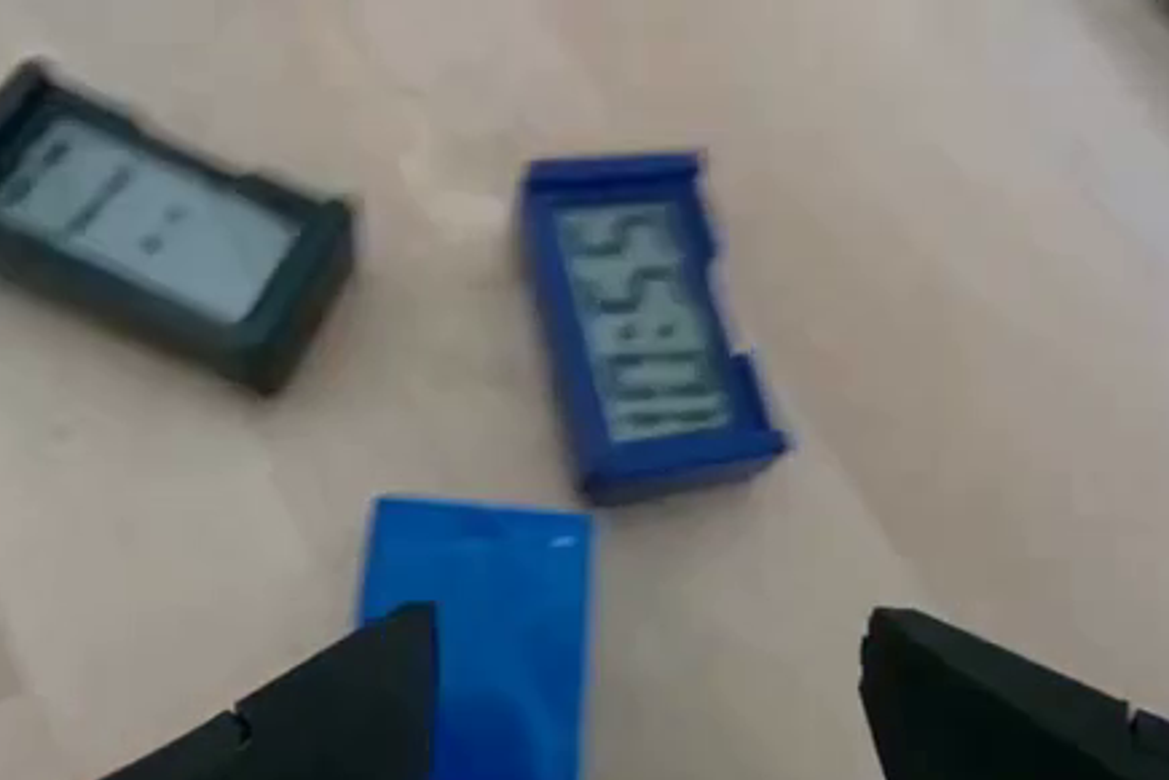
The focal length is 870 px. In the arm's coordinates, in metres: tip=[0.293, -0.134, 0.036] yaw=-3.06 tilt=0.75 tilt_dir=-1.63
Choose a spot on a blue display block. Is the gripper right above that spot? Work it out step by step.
Blue display block: at (660, 400)
Where the gripper would land: (598, 680)
Offset right in the picture ≈ 0.008 m
Offset up in the picture ≈ 0.044 m
Picture right, in the arm's axes = (cos(yaw), sin(yaw)) = (cos(-3.06), sin(-3.06)) = (-0.997, -0.082)
Picture up, in the arm's axes = (-sin(yaw), cos(yaw)) = (0.082, -0.997)
Move = offset right * picture right + offset up * picture up = 0.008 * (-0.997, -0.082) + 0.044 * (0.082, -0.997) = (-0.004, -0.045) m
New position = tip + move = (0.293, -0.134) + (-0.004, -0.045) = (0.289, -0.179) m
Length of the move = sqrt((-0.004)^2 + (-0.045)^2) = 0.045 m
Lined up (within 0.02 m)? 0.045 >= 0.02, so no
